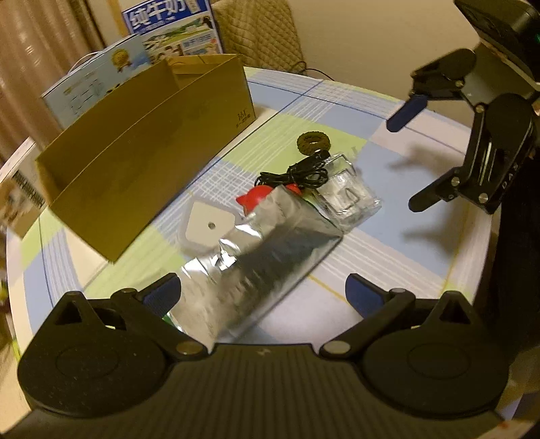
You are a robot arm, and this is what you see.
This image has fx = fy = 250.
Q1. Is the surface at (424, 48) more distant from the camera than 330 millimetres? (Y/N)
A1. Y

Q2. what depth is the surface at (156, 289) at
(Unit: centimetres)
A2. 10.0 centimetres

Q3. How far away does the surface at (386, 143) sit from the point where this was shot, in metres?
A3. 0.335 metres

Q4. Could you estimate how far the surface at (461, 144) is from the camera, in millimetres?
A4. 308 millimetres

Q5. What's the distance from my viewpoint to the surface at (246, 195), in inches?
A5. 10.6 inches

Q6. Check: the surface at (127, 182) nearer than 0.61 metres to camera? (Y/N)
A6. Y

